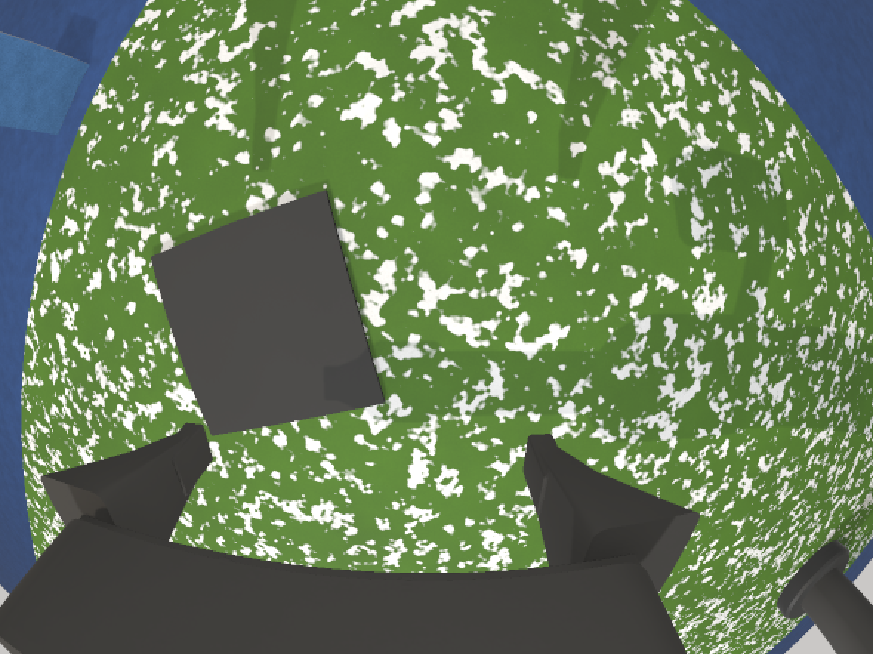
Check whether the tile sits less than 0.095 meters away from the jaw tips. Yes.
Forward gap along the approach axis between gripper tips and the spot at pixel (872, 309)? Around 0.049 meters forward.
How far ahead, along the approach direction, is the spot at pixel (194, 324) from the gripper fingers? Approximately 0.051 meters.
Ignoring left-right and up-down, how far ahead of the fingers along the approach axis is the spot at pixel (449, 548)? 0.043 meters more.
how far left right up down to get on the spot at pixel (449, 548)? Just 0.032 meters right and 0.092 meters down.
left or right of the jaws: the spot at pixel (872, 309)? Looks like right.
